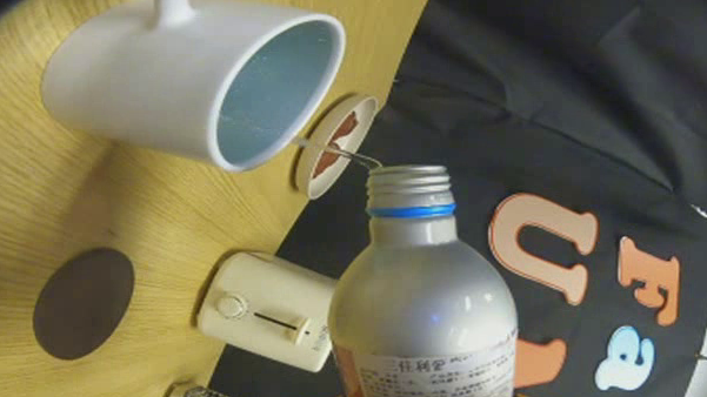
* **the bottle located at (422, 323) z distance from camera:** 9.6 centimeters
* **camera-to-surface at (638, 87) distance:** 59.9 centimeters
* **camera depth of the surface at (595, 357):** 75.9 centimeters
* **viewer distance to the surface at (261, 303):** 45.3 centimeters
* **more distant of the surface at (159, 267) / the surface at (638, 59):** The surface at (638, 59)
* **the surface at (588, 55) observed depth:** 60.1 centimeters
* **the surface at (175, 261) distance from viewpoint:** 35.6 centimeters
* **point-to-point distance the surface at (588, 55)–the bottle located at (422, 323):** 75.4 centimeters
